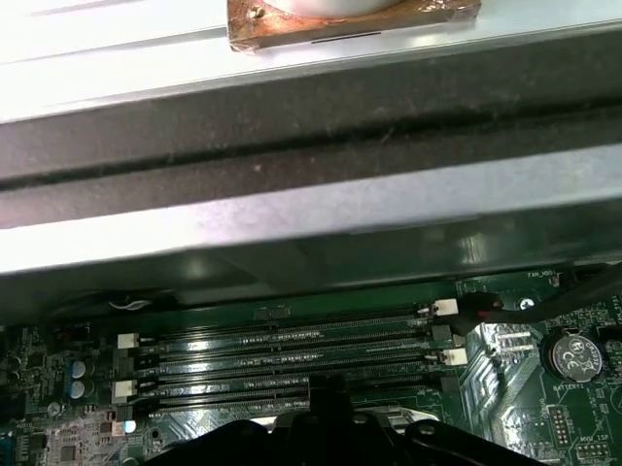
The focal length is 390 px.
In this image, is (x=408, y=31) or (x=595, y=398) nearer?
(x=595, y=398)

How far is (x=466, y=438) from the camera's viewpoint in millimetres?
90

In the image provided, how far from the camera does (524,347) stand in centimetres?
17.2

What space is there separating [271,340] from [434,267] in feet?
0.270

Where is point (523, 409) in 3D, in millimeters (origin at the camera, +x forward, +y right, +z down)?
(166, 93, 75)

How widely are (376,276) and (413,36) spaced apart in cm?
15.9

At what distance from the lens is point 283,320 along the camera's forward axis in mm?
184

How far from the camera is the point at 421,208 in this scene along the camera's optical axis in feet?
0.133

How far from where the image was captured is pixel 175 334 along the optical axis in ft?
0.608

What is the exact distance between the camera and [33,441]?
182 millimetres

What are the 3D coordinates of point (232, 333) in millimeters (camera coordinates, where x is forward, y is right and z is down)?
(185, -38, 46)

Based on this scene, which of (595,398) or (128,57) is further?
(128,57)

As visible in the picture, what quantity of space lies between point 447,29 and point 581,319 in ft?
0.598

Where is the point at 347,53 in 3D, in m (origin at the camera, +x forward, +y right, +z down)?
(0.239, 0.023, -0.115)

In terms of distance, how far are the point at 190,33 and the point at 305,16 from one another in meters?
0.079

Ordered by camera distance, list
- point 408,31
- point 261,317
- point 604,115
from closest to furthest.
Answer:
point 604,115 < point 261,317 < point 408,31

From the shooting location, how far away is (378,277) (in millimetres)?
178

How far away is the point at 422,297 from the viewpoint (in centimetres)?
18.1

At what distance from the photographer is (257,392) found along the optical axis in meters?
0.177

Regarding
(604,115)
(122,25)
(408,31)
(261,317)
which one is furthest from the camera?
(122,25)

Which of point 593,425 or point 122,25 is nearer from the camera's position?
point 593,425
